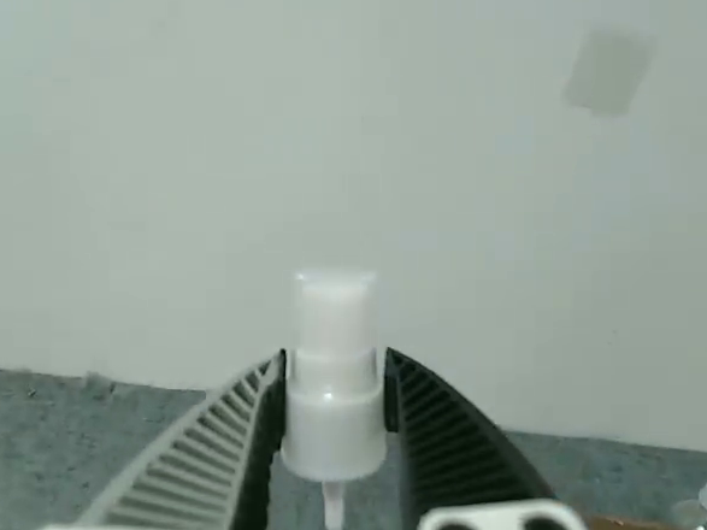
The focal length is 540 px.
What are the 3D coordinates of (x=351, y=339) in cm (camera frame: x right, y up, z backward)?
(-0.1, -1.6, -11.9)

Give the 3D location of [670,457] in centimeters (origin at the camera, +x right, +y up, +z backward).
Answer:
(34.1, -20.7, -58.1)

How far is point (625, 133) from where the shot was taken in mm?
458

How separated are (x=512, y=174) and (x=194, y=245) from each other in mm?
290

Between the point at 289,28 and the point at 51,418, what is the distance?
1.294 feet

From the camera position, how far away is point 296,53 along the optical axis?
0.431 m

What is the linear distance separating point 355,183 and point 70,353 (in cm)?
33.3

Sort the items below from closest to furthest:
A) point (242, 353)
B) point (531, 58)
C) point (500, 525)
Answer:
1. point (500, 525)
2. point (531, 58)
3. point (242, 353)

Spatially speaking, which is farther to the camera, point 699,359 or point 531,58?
point 699,359

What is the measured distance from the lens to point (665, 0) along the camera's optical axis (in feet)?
1.365

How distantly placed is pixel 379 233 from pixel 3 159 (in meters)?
0.327

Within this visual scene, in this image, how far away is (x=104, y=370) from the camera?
55.3 cm

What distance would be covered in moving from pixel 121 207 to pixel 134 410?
190mm

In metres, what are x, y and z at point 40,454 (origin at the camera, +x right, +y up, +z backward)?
(-0.259, -0.157, -0.451)

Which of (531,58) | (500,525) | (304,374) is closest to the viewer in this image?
(500,525)

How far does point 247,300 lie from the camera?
20.55 inches

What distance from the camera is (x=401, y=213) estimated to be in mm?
486

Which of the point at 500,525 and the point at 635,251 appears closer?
the point at 500,525

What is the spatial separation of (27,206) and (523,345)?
0.480 m

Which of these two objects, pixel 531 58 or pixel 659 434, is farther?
pixel 659 434

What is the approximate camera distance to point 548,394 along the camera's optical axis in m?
0.572

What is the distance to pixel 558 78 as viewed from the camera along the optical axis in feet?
1.443

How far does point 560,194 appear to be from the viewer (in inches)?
18.89
